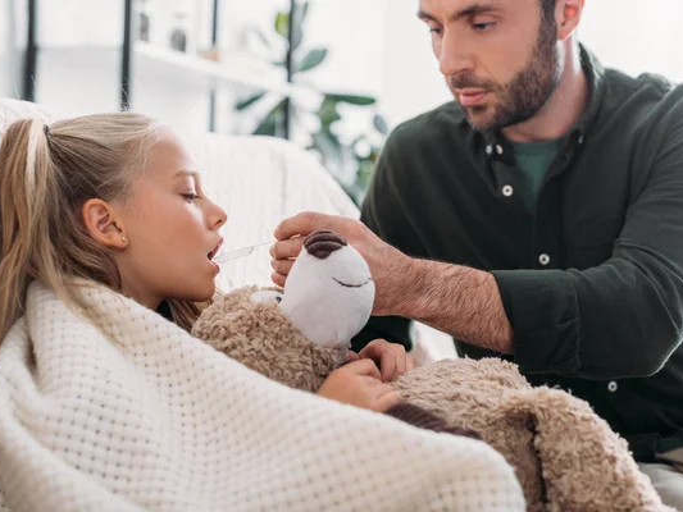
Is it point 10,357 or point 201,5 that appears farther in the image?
point 201,5

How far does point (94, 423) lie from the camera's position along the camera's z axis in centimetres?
77

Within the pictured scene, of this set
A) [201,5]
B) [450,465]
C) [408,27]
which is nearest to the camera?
[450,465]

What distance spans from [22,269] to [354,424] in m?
0.47

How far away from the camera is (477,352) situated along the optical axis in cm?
154

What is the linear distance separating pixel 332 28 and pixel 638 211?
2.61 metres

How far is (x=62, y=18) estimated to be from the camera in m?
2.08

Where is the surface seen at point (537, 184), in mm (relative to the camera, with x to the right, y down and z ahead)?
(368, -133, 1581)

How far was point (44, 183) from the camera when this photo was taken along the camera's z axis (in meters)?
1.02

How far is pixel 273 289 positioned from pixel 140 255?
0.20 m

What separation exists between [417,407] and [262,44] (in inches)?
110

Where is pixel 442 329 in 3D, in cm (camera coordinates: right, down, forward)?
(15, 11, 122)

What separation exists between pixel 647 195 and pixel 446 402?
2.42 feet

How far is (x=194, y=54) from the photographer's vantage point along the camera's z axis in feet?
8.43

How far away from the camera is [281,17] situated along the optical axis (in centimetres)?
302

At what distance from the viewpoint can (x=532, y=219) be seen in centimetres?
154

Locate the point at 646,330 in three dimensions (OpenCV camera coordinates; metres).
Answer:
(0.45, 0.11, 1.24)

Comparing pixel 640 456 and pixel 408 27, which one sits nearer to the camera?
pixel 640 456

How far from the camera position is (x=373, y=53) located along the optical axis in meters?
3.90

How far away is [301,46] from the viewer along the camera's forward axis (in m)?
3.28

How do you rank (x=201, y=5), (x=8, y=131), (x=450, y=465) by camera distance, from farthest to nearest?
(x=201, y=5), (x=8, y=131), (x=450, y=465)

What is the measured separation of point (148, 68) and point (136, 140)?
1451 mm

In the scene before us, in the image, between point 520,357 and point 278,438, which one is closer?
point 278,438
